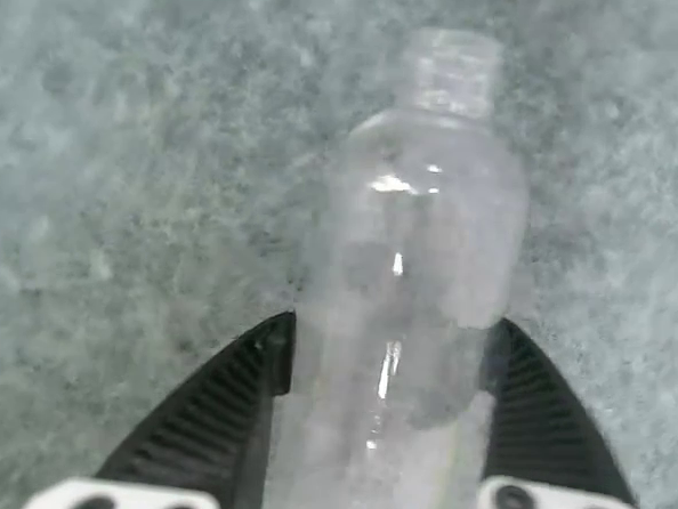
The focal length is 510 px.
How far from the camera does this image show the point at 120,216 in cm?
12.5

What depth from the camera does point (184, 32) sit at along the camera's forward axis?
0.117m

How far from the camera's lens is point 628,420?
0.567 ft

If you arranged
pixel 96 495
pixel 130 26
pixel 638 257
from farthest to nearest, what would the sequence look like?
pixel 638 257 → pixel 130 26 → pixel 96 495

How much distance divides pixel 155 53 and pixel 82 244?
1.89 inches

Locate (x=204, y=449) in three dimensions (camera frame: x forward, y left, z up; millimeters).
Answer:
(89, 23, -33)

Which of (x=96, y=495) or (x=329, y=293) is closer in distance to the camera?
(x=96, y=495)

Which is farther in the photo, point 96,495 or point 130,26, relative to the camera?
point 130,26

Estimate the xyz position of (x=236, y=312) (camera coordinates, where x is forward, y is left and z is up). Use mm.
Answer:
(137, 27, -15)

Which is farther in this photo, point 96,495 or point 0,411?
point 0,411

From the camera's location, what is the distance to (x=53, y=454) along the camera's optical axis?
0.138 m

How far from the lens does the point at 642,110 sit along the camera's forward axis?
14.2 centimetres

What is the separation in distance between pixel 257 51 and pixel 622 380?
15.1 centimetres

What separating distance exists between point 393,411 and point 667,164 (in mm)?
107

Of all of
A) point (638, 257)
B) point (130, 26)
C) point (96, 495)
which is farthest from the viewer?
point (638, 257)

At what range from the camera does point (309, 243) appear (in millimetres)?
132

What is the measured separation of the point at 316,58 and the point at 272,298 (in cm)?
6.2

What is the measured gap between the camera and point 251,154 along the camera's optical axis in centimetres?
12.7

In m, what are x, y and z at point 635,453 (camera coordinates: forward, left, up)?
(0.177, -0.104, -0.070)

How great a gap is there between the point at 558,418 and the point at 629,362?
0.296ft

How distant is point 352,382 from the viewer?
0.133 metres

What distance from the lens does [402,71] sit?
5.02 inches

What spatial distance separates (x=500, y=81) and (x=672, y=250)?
0.079 meters
